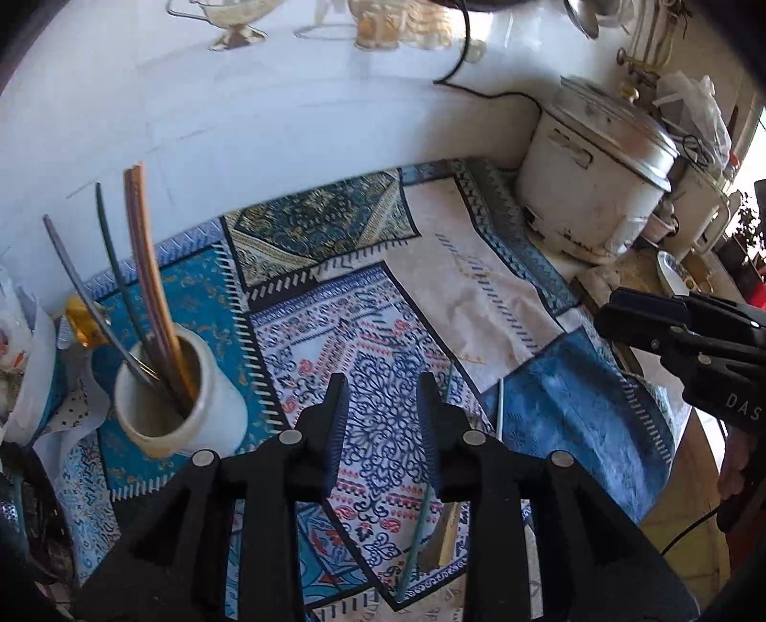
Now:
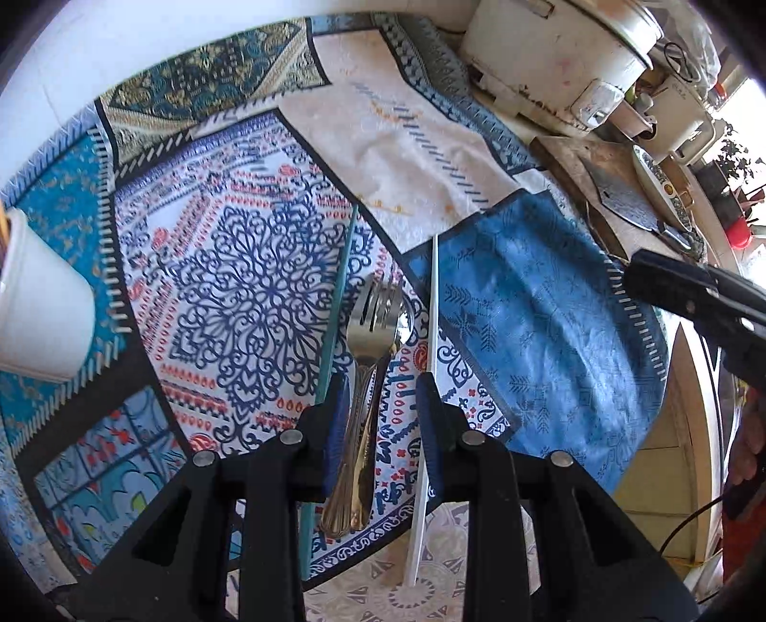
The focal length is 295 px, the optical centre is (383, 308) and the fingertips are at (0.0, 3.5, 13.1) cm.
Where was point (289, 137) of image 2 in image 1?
[397, 293]
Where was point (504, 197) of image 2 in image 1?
[549, 342]
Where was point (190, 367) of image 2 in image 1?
[339, 463]
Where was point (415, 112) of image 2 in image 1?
[486, 270]
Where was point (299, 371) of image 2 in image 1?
[416, 468]
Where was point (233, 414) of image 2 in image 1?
[370, 494]
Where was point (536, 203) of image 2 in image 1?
[572, 342]
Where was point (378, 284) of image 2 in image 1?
[466, 414]
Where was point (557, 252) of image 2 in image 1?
[585, 377]
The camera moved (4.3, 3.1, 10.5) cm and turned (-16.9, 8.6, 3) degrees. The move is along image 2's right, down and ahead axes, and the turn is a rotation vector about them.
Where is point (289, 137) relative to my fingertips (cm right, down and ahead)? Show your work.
In image 1: (397, 293)
Lens distortion: too large to triangulate
Depth ≈ 21.0 cm
Right of the camera ≈ -8.0 cm
Down from the camera ≈ -14.5 cm
From the fingertips = (right, down, depth) - fingertips = (-8.0, -14.5, 21.0) - (0.0, 3.5, 13.1) = (-8.0, -18.0, 7.9) cm
Would the fingertips close on that exact spot? no
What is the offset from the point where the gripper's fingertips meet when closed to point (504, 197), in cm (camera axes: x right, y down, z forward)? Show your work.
In image 1: (549, 342)
Lens distortion: too large to triangulate
Depth ≈ 22.7 cm
Right of the camera ≈ 10.5 cm
Down from the camera ≈ -9.6 cm
From the fingertips = (right, down, depth) - fingertips = (10.5, -9.6, 22.7) - (0.0, 3.5, 13.1) = (10.5, -13.1, 9.6) cm
Would the fingertips close on that exact spot? no
